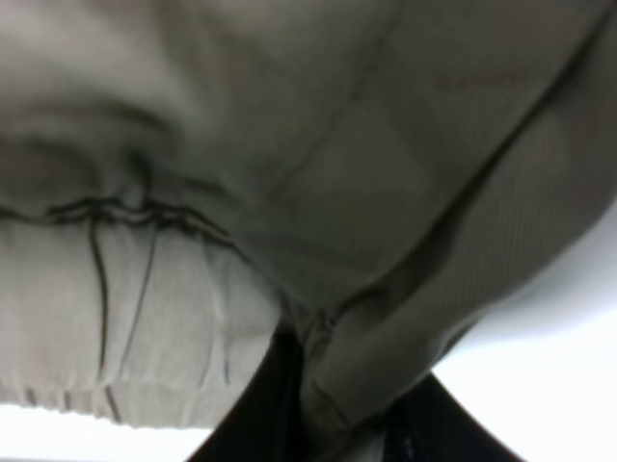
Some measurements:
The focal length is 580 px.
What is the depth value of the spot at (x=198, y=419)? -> I'd say 0.15 m.
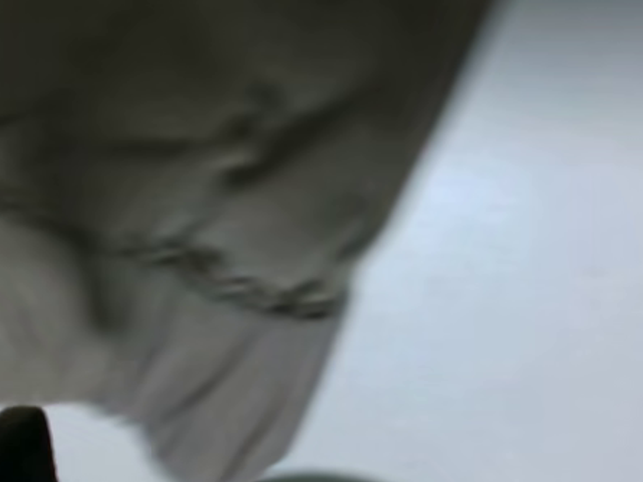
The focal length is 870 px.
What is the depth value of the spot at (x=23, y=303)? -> I'd say 0.17 m.
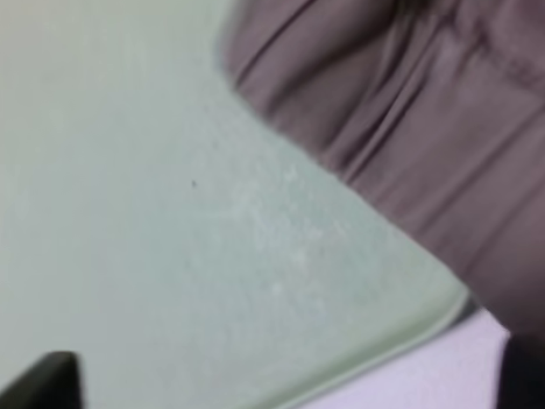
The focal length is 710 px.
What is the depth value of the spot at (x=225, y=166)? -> I'd say 0.26 m.
